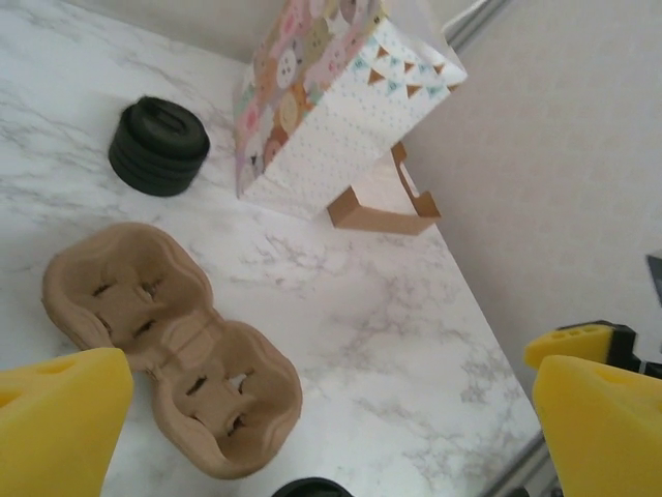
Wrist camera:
Operator: Which side of the brown cup carrier @ x=125, y=289 do I nudge, left or right, so it ends up closer to the middle of the image?
Robot: left
Operator: If you stood where the camera is, facing the same way, which way, left or right, would you turn your head to look straight at the brown cup carrier @ x=125, y=289?
Robot: left
